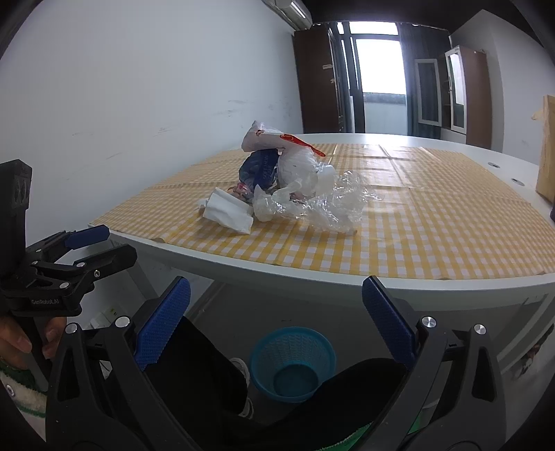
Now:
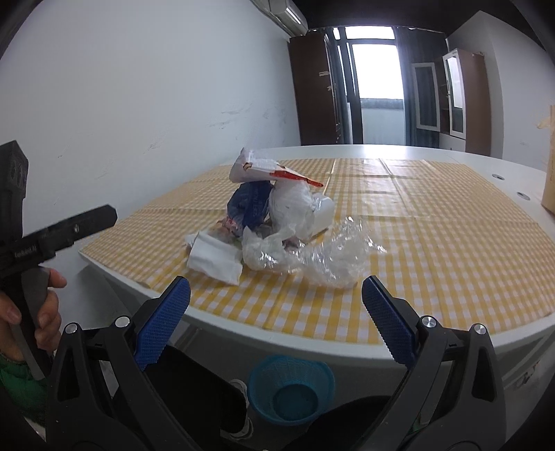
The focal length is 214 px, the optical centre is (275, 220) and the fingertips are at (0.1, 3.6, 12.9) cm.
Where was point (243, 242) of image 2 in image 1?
[254, 199]
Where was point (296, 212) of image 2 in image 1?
[302, 170]
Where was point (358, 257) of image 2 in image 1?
[357, 205]
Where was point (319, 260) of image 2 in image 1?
[323, 205]
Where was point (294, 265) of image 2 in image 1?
[300, 211]
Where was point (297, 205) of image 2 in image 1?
[303, 165]
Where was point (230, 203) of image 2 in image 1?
[241, 169]
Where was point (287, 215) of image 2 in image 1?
[294, 172]
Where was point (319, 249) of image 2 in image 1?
[323, 198]
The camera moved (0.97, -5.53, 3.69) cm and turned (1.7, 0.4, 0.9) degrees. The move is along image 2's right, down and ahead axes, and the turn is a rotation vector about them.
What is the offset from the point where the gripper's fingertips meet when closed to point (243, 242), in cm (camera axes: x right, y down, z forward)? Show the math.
Match in image 1: (254, 199)
Lens distortion: small
With the camera's turn undone = (254, 199) rotated by (-1.7, -0.4, -0.9) degrees = (252, 206)
Parallax in y = 206 - 242 = -36 px
Pixels from centre = 206 - 220 = -14 px
Depth = (focal length * move down - pixels from centre * move ahead) / parallax = (214 * (-5.53) - (-14) * 3.69) / (-36) = (-1183.42 - (-51.66)) / (-36) = -1131.76 / (-36) = 31.4 cm
Right of the camera = (x - centre x) * depth / focal length = (243 - 275) * 31.4 / 214 = -4.7 cm
Down from the camera = (y - centre y) * depth / focal length = (242 - 220) * 31.4 / 214 = 3.2 cm
From the fingertips = (right, down, depth) - fingertips = (-4.7, 3.2, 31.4) - (0.1, 3.6, 12.9) = (-4.8, -0.4, 18.5) cm
Between the fingers? no
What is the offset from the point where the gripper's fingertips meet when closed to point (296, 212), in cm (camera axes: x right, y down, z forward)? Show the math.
Match in image 1: (302, 170)
Lens distortion: small
With the camera's turn undone = (302, 170) rotated by (-1.7, -0.4, -0.9) degrees = (300, 176)
Parallax in y = 176 - 212 = -36 px
Pixels from centre = 176 - 220 = -44 px
Depth = (focal length * move down - pixels from centre * move ahead) / parallax = (214 * (-5.53) - (-44) * 3.69) / (-36) = (-1183.42 - (-162.36)) / (-36) = -1021.06 / (-36) = 28.4 cm
Right of the camera = (x - centre x) * depth / focal length = (296 - 275) * 28.4 / 214 = 2.8 cm
Down from the camera = (y - centre y) * depth / focal length = (212 - 220) * 28.4 / 214 = -1.1 cm
From the fingertips = (right, down, depth) - fingertips = (2.8, -1.1, 28.4) - (0.1, 3.6, 12.9) = (2.7, -4.7, 15.5) cm
Between the fingers? no
